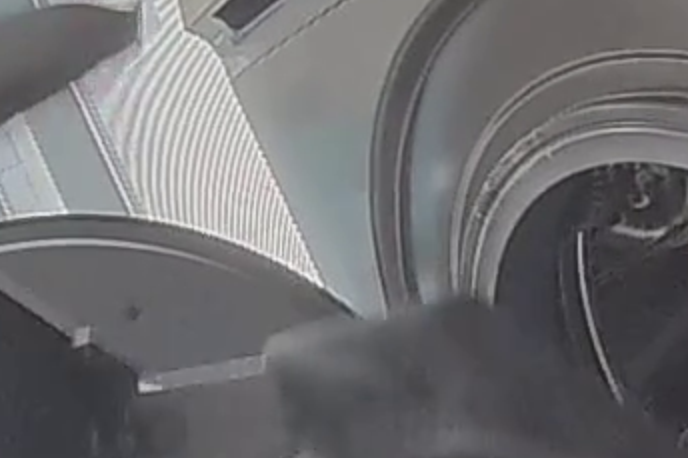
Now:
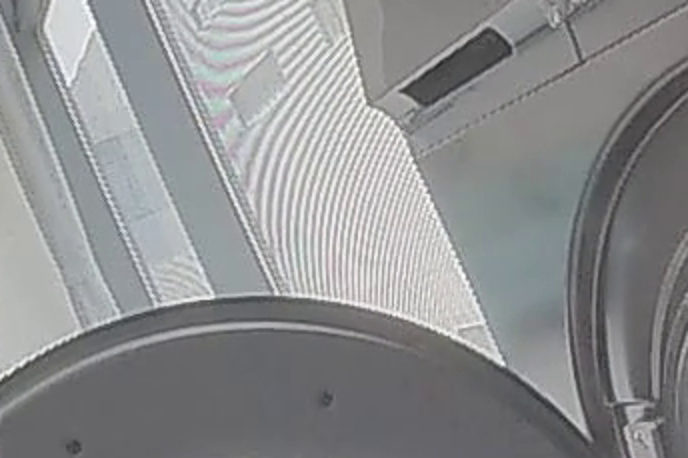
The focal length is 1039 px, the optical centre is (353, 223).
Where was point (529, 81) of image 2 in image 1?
[324, 1]
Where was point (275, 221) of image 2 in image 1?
[141, 164]
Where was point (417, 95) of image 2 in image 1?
[228, 18]
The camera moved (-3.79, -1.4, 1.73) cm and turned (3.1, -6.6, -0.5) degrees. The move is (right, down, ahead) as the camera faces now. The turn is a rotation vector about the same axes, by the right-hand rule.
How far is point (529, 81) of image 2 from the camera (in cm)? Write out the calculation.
Same point in image 1: (324, 1)
Lens distortion: small
Without the rotation = (324, 1) rotated by (-3.1, 6.6, 0.5) degrees = (445, 59)
Parallax in x = 445 - 529 = -84 px
Pixels from centre = 445 - 353 = 92 px
Depth = (focal length · move right - pixels from centre · move ahead) / parallax = (1039 · (-3.79) - 92 · 1.73) / (-84) = (-3937.81 - 159.16) / (-84) = -4096.97 / (-84) = 48.8 cm
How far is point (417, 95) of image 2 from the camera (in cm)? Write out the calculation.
Same point in image 1: (228, 18)
Lens distortion: small
Without the rotation = (228, 18) rotated by (-3.1, 6.6, 0.5) degrees = (350, 77)
Parallax in x = 350 - 417 = -67 px
Pixels from centre = 350 - 353 = -3 px
Depth = (focal length · move right - pixels from centre · move ahead) / parallax = (1039 · (-3.79) - (-3) · 1.73) / (-67) = (-3937.81 - (-5.19)) / (-67) = -3932.62 / (-67) = 58.7 cm
